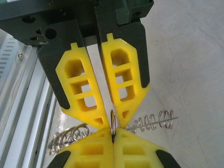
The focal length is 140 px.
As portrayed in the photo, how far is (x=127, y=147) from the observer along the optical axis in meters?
0.071

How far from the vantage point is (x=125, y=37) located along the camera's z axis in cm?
8.1

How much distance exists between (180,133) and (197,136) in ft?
0.090

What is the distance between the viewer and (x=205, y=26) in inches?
13.27

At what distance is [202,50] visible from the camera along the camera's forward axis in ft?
1.008

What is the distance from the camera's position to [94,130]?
0.237m

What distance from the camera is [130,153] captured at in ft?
0.235

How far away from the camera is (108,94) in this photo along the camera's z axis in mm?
264

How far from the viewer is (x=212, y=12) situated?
358 mm

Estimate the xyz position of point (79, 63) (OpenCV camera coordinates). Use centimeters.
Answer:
(-1.9, -1.3, 8.4)

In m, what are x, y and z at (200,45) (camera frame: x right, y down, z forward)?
(0.208, -0.090, 0.314)

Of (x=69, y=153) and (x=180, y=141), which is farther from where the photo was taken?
(x=180, y=141)

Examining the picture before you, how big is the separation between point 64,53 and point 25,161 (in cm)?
22.6

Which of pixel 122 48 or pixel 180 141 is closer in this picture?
pixel 122 48

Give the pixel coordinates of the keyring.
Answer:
[112, 120]

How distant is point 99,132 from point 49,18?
0.235 feet

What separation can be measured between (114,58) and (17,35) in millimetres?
61

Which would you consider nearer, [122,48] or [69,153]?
[69,153]
